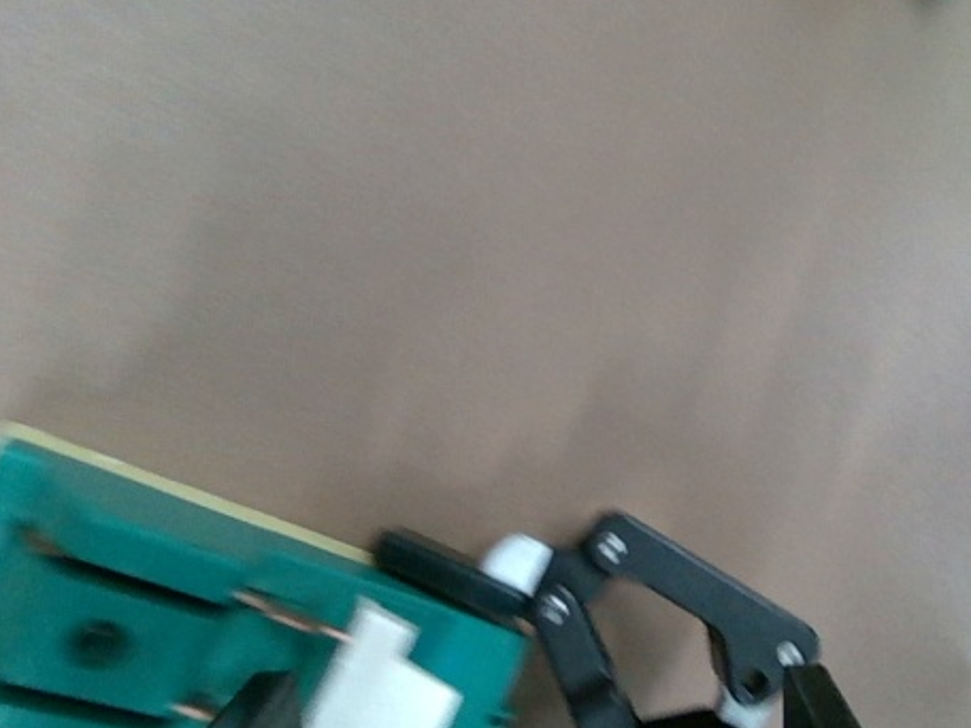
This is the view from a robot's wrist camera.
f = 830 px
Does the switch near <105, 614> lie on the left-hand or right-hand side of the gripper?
The switch near <105, 614>? left.

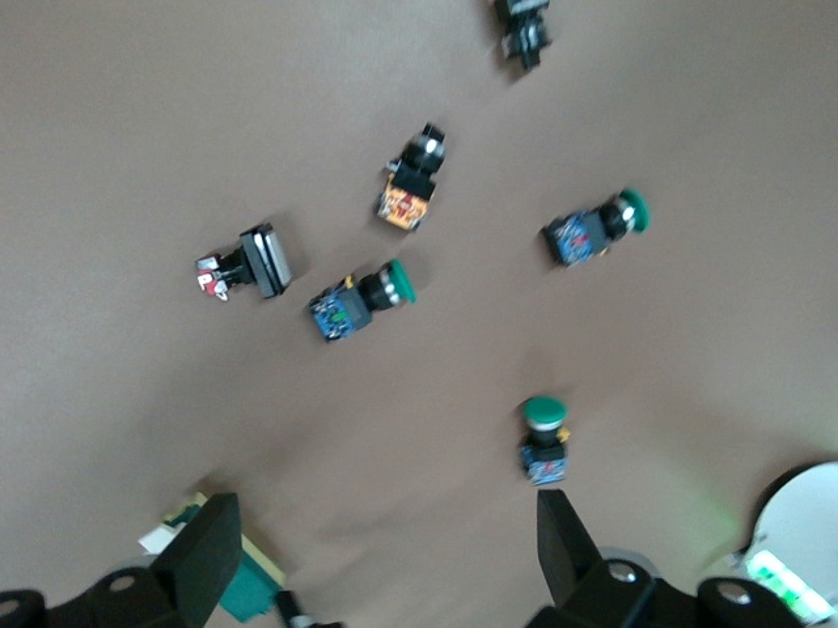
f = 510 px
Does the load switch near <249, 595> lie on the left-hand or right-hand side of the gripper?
The load switch near <249, 595>? left.

